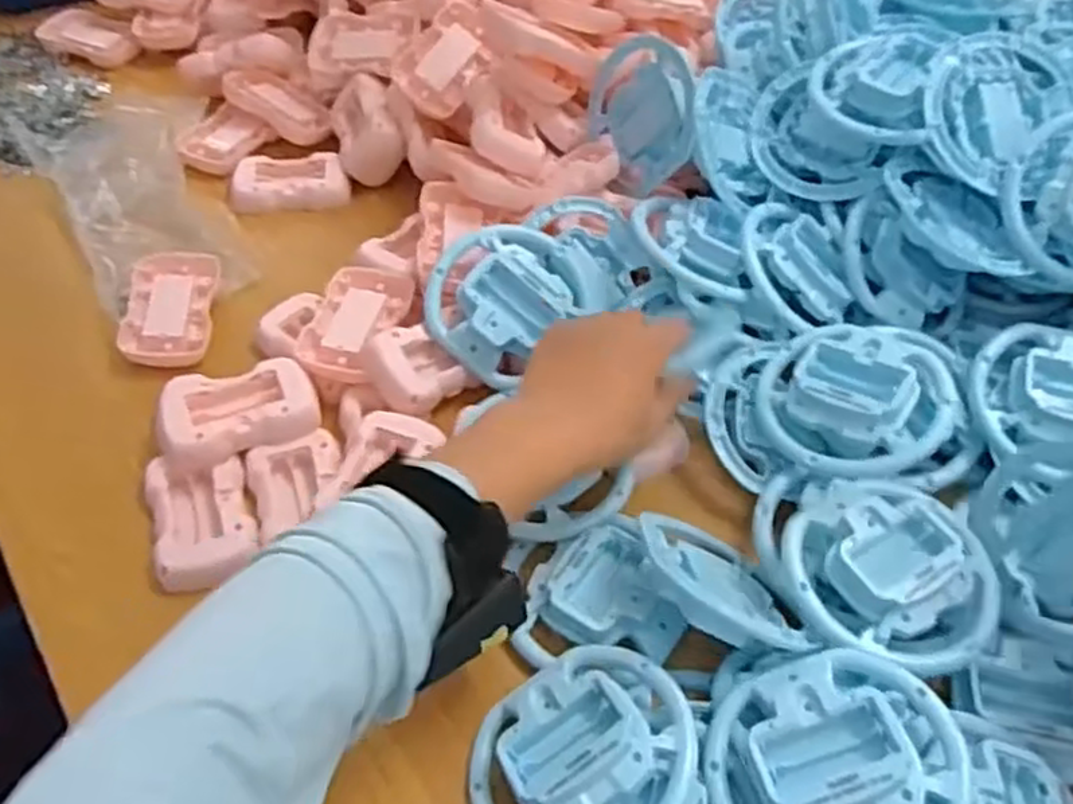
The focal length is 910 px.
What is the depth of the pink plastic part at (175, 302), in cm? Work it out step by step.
Edge pixels: (171, 252), (171, 368)
Physical span ≈ 7.7 cm
Span in the image = 368 - 252 = 116 px
Depth = focal length · physical span / span in the image = 910 · 7.7 / 116 = 60.4 cm
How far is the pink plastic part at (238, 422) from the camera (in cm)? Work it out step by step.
Edge pixels: (155, 431), (318, 398)
Physical span ≈ 9.7 cm
Span in the image = √((318 - 155)² + (431 - 398)²) = 166 px
Depth = focal length · physical span / span in the image = 910 · 9.7 / 166 = 53.2 cm
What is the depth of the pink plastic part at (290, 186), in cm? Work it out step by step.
Edge pixels: (229, 186), (349, 180)
Physical span ≈ 9.1 cm
Span in the image = √((349 - 229)² + (186 - 180)²) = 120 px
Depth = focal length · physical span / span in the image = 910 · 9.1 / 120 = 69.0 cm
